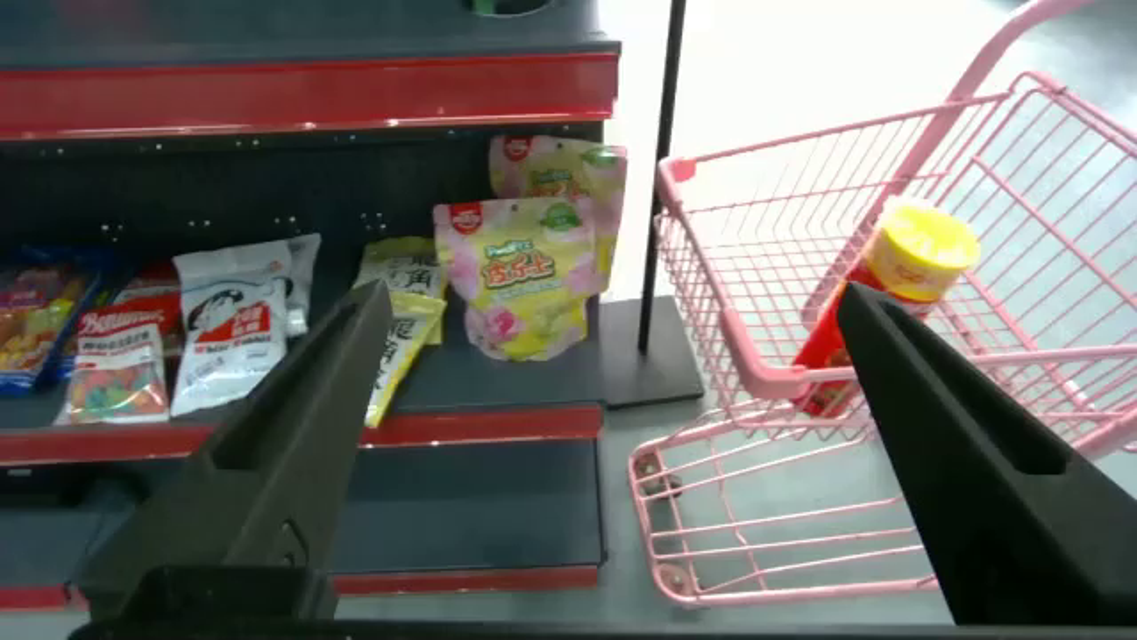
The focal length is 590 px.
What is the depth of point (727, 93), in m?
2.239
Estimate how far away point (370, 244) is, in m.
0.829
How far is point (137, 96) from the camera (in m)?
0.364
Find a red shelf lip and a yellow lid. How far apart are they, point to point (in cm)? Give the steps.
Red shelf lip: pixel (551, 88), depth ~ 36.5 cm
Yellow lid: pixel (926, 248), depth ~ 41.3 cm
Gap across the image ~ 28.0 cm
Depth gap = 41.3 - 36.5 = 4.8 cm
Straight-line distance = sqrt(gap across the image**2 + depth gap**2) = sqrt(28.0**2 + 4.8**2) = 28.4 cm
